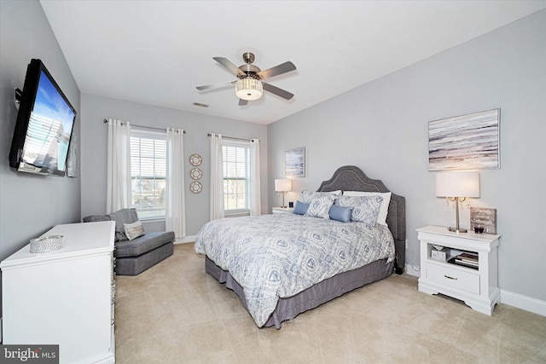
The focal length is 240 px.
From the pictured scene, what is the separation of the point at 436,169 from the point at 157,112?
505 centimetres

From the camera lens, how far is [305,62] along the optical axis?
323 cm

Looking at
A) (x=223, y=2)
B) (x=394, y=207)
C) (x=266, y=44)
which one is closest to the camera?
(x=223, y=2)

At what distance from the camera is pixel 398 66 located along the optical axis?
11.2 feet

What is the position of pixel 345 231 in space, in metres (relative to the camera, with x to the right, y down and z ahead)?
(0.86, 0.58, 2.81)

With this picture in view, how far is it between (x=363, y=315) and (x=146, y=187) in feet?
14.7

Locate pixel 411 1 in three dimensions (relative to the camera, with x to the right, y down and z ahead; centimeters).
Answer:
(126, -164, 217)

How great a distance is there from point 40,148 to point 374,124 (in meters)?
4.02

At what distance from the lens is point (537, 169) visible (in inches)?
92.9

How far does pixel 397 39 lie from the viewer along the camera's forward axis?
2.75 m

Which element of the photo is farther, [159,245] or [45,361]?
[159,245]

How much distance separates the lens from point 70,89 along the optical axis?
3.45 metres

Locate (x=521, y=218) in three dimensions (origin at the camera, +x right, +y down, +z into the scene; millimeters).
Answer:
(2562, 378, 2463)

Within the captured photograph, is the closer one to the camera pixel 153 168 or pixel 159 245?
pixel 159 245

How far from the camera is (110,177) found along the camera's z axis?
173 inches

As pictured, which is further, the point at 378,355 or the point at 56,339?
the point at 378,355

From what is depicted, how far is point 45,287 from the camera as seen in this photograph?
4.64 ft

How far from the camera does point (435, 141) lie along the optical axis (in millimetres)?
3105

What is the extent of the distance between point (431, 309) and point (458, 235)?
2.70 ft

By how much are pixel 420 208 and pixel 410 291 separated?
3.69 ft

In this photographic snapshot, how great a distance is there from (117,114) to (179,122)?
1.14 metres

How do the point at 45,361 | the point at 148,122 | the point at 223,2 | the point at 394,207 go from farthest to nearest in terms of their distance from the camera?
the point at 148,122
the point at 394,207
the point at 223,2
the point at 45,361

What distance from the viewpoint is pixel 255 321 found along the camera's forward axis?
2.05 metres
